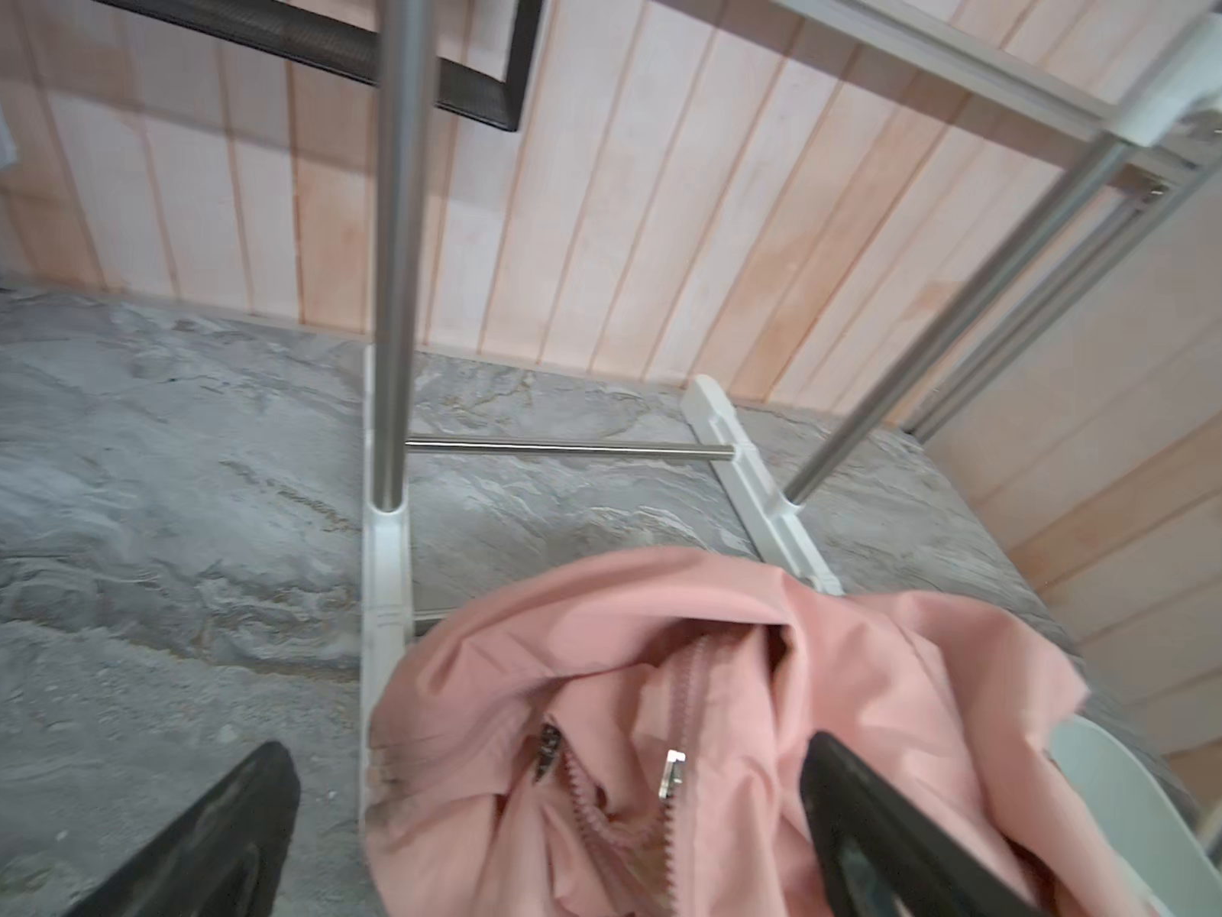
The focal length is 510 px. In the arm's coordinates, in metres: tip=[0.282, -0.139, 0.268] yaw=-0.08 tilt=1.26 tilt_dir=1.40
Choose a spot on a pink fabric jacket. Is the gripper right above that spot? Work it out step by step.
Pink fabric jacket: pixel (649, 651)
Where the gripper would land: (441, 893)
Error right in the picture: about 0.075 m
Error up in the picture: about 0.076 m
Picture right, in the arm's axes = (cos(yaw), sin(yaw)) = (cos(-0.08), sin(-0.08)) = (0.997, -0.080)
Picture up, in the arm's axes = (-sin(yaw), cos(yaw)) = (0.080, 0.997)
Move = error right * picture right + error up * picture up = 0.075 * (0.997, -0.080) + 0.076 * (0.080, 0.997) = (0.081, 0.070) m
Target = tip + move = (0.282, -0.139) + (0.081, 0.070) = (0.363, -0.069) m
Distance to move = sqrt(0.081^2 + 0.070^2) = 0.107 m
Lined up (within 0.02 m)? 0.107 >= 0.02, so no
